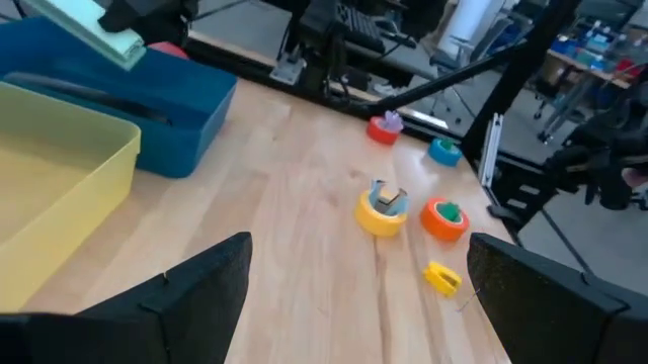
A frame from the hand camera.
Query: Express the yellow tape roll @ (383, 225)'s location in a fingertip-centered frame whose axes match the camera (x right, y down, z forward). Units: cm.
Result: (5.7, 2.9, 28.0)
